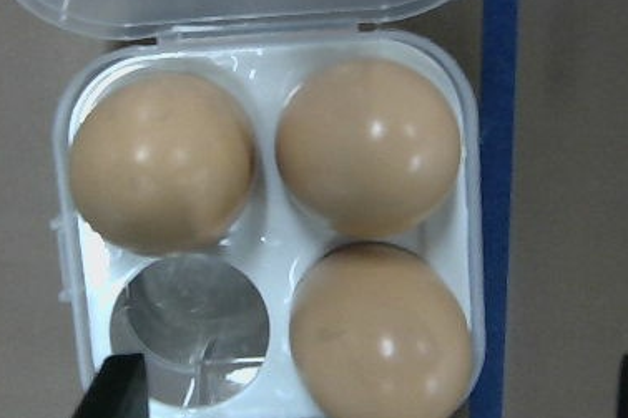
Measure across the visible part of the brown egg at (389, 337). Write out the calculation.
Actual size ≈ 3.9 cm
Opposite edges: (304, 381), (457, 304)
Size in the image = √((457 − 304)² + (381 − 304)²) = 171 px
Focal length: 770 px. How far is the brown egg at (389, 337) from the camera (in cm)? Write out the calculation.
Distance = focal length × actual size / size in the image = 770 × 3.9 / 171 = 17.6 cm
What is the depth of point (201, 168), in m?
0.162
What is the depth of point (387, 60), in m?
0.172
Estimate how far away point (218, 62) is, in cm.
18.1
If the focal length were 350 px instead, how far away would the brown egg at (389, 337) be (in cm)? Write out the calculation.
Distance = focal length × actual size / size in the image = 350 × 3.9 / 171 = 8.0 cm
